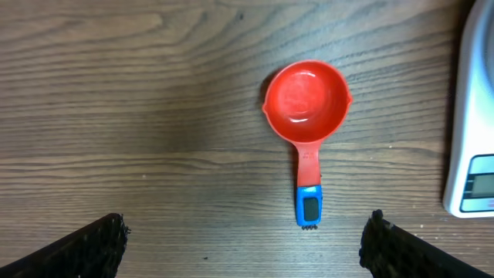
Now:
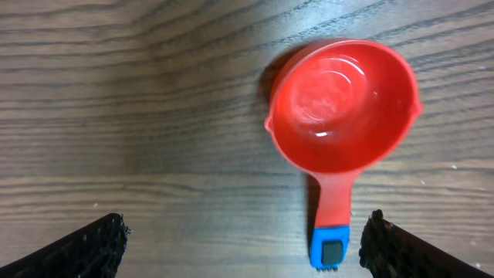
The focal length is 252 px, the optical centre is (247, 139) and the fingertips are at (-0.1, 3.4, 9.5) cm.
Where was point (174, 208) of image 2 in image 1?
[199, 178]
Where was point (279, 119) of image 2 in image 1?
[271, 108]
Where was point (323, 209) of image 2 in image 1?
[301, 171]
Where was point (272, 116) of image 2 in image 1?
[266, 103]
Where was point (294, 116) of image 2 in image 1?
[281, 109]
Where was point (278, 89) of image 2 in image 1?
[269, 89]
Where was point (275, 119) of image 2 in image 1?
[268, 106]
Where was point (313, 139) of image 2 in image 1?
[294, 123]
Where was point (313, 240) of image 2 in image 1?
[297, 199]
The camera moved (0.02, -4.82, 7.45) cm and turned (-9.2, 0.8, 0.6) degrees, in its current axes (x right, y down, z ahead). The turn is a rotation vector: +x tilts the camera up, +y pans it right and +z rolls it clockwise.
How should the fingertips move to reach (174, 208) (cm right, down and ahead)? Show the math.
Same point in image 1: (199, 178)
Lens distortion: small
Corrected for the turn = (199, 178) rotated by (9.2, -0.8, -0.6) degrees = (196, 138)
Parallax in y = 138 - 208 = -70 px
Pixels from centre = 138 - 139 = -1 px
Depth = (focal length * move down - pixels from centre * move ahead) / parallax = (252 * (-4.82) - (-1) * 7.45) / (-70) = (-1214.64 - (-7.45)) / (-70) = -1207.19 / (-70) = 17.2 cm
Right of the camera = (x - centre x) * depth / focal length = (174 - 247) * 17.2 / 252 = -5.0 cm
Down from the camera = (y - centre y) * depth / focal length = (208 - 139) * 17.2 / 252 = 4.7 cm
Offset = (right, down, depth) - fingertips = (-5.0, 4.7, 17.2) - (-0.1, 3.4, 9.5) = (-4.9, 1.3, 7.7) cm
Between the fingers? no
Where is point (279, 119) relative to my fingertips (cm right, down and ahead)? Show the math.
Same point in image 1: (271, 108)
Lens distortion: small
Corrected for the turn = (271, 108) rotated by (9.2, -0.8, -0.6) degrees = (268, 66)
Parallax in y = 66 - 119 = -53 px
Pixels from centre = 66 - 139 = -73 px
Depth = (focal length * move down - pixels from centre * move ahead) / parallax = (252 * (-4.82) - (-73) * 7.45) / (-53) = (-1214.64 - (-543.85)) / (-53) = -670.79 / (-53) = 12.7 cm
Right of the camera = (x - centre x) * depth / focal length = (279 - 247) * 12.7 / 252 = 1.6 cm
Down from the camera = (y - centre y) * depth / focal length = (119 - 139) * 12.7 / 252 = -1.0 cm
Offset = (right, down, depth) - fingertips = (1.6, -1.0, 12.7) - (-0.1, 3.4, 9.5) = (1.7, -4.4, 3.2) cm
Between the fingers? no
